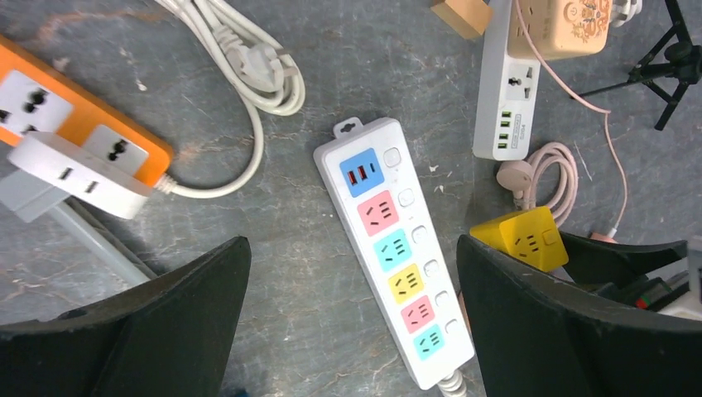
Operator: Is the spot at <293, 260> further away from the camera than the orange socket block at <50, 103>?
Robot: Yep
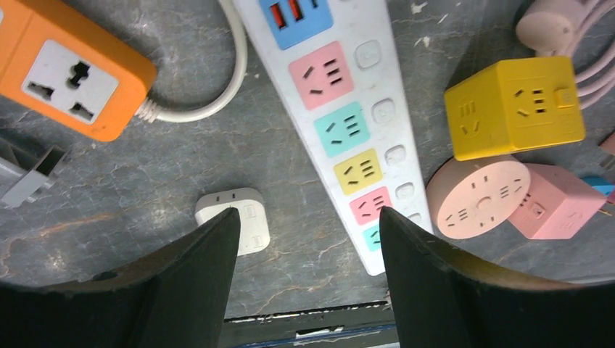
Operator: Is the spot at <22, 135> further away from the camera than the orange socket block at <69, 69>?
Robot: Yep
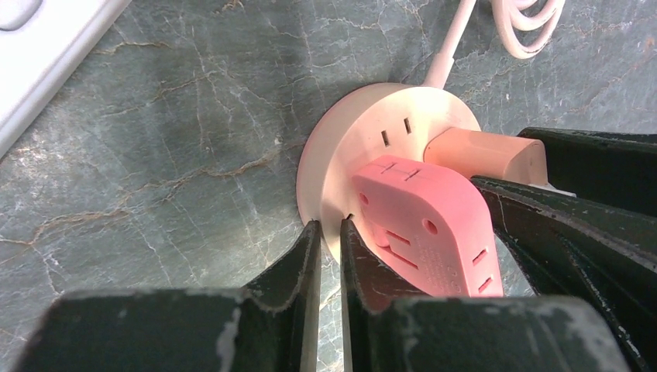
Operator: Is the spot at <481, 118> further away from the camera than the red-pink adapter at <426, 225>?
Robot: Yep
